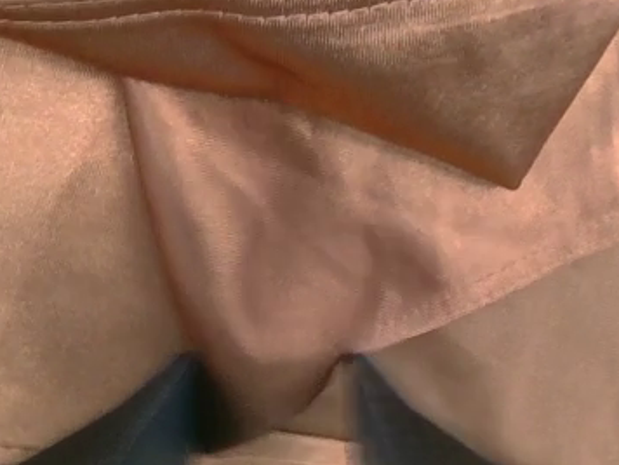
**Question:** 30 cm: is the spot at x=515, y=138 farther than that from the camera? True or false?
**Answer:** False

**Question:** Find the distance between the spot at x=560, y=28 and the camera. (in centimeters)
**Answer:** 13.4 cm

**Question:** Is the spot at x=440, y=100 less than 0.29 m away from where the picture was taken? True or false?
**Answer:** True

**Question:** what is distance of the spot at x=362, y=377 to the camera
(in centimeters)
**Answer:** 12.4 cm

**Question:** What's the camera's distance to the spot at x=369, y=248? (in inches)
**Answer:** 6.1 in

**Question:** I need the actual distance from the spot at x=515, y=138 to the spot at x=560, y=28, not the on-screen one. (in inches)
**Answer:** 0.9 in

